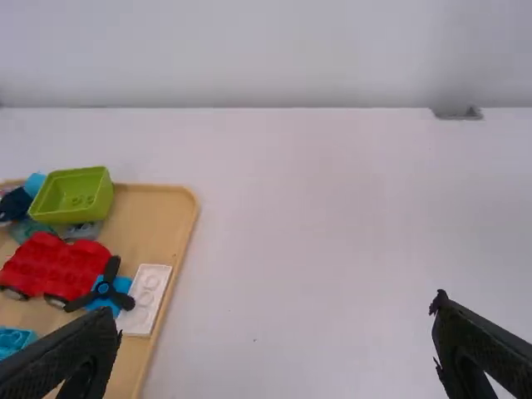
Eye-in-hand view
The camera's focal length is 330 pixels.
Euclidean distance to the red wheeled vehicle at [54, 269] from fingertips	28.7 cm
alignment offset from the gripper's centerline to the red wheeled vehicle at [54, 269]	left by 20.2 cm and down by 11.3 cm
